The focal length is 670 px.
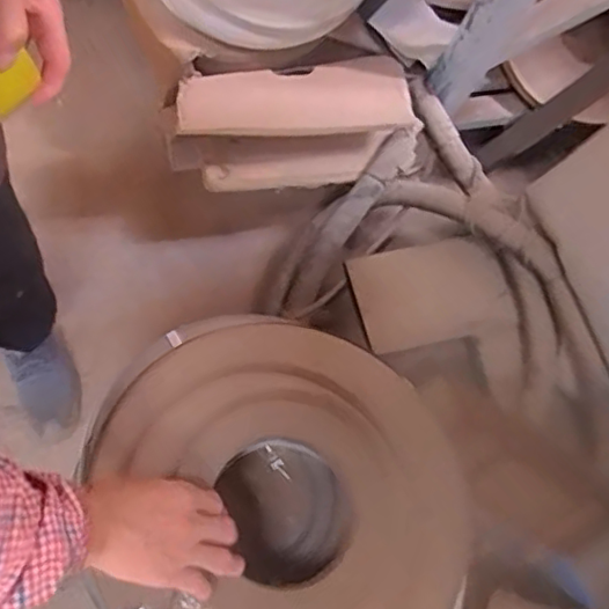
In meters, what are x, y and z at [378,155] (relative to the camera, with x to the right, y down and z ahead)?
(0.117, -0.252, 1.164)

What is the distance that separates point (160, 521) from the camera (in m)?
0.520

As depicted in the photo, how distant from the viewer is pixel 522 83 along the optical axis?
1.260 meters

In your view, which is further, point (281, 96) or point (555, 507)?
point (281, 96)

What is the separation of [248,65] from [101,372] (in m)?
0.579

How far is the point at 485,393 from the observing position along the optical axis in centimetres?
120.4

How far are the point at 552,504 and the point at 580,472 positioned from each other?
0.060 meters

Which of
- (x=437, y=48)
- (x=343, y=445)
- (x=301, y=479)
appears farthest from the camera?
(x=437, y=48)

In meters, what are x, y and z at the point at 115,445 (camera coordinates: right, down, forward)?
(-0.180, 0.133, 0.612)

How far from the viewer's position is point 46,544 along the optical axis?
412mm

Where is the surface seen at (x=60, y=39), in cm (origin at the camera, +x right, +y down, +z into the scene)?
(-17.7, -19.2, 46.2)

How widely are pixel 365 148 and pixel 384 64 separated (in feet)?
0.450

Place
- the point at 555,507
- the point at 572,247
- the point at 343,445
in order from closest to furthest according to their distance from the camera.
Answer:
the point at 343,445 → the point at 555,507 → the point at 572,247

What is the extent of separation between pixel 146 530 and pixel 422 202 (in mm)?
834

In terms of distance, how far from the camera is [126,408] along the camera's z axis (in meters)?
0.646

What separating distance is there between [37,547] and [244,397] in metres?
0.276

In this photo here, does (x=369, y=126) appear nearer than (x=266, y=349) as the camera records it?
No

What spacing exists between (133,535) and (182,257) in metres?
0.800

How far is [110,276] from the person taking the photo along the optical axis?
3.955 ft

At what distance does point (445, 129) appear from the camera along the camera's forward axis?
3.815 ft

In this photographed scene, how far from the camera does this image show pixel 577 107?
4.092 feet

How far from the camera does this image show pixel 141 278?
4.016 ft

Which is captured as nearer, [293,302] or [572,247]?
[572,247]
